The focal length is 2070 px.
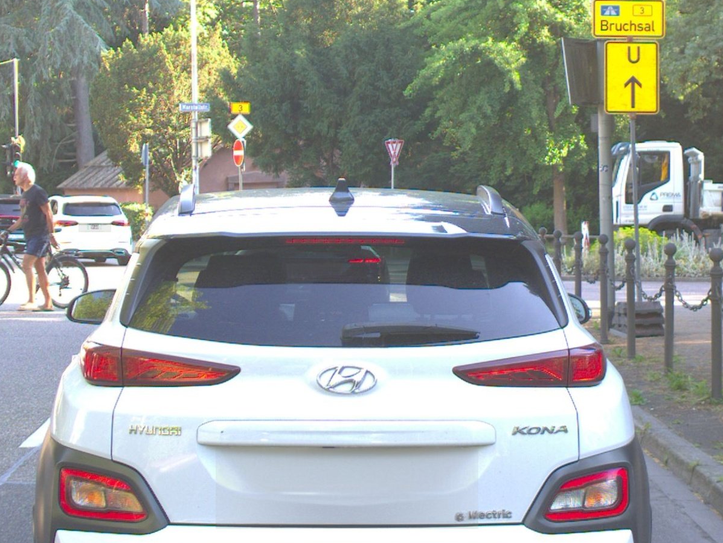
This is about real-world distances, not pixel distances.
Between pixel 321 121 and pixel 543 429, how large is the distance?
181 ft

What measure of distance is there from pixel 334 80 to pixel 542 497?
5421 centimetres

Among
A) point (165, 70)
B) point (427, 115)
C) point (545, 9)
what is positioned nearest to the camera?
point (545, 9)

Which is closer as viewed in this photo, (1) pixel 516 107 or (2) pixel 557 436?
(2) pixel 557 436

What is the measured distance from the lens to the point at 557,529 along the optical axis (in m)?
5.50

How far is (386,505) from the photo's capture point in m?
5.43

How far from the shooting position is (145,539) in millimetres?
5454

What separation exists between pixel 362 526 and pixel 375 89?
53.9 meters

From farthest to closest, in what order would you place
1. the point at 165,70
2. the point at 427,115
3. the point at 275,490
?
the point at 165,70 > the point at 427,115 > the point at 275,490

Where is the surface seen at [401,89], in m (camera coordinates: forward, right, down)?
(58.80, 1.13, -5.14)

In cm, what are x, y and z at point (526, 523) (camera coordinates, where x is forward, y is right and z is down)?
(550, 44, 66)

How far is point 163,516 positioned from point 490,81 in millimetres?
52603

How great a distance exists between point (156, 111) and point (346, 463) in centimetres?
6093

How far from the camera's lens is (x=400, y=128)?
5935 cm

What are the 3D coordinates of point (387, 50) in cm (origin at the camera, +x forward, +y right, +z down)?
(5906, 74, -628)

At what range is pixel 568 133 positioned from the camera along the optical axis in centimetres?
5761

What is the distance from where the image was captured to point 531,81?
57.7 meters

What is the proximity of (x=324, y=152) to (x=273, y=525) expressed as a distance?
55.9m

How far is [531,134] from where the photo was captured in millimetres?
58565

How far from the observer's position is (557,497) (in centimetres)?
550

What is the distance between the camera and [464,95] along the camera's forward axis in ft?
194

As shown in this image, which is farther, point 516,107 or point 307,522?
point 516,107

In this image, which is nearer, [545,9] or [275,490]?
[275,490]
